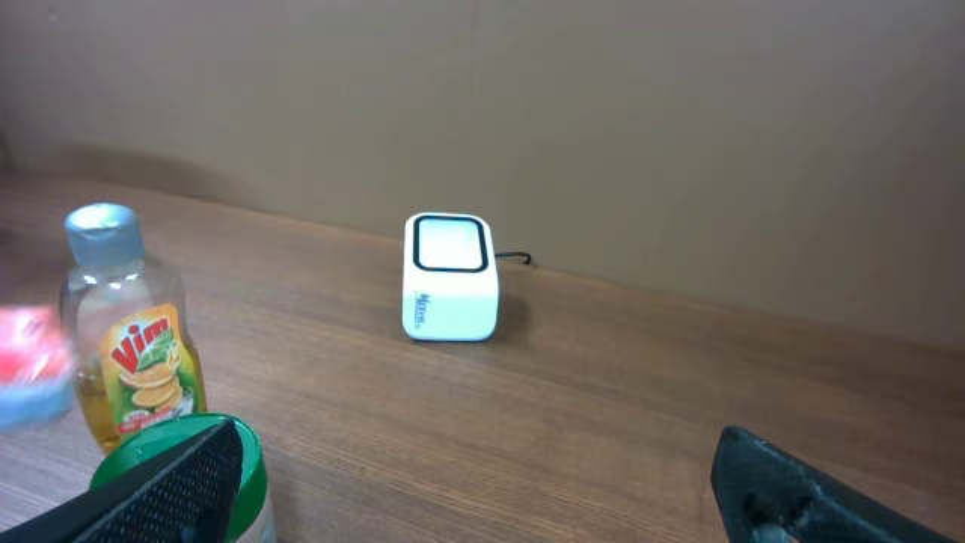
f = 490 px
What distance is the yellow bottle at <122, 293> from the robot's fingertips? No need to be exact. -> around 26 cm
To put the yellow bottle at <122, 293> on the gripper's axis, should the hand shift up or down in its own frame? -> down
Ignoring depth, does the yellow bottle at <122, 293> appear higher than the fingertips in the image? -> yes
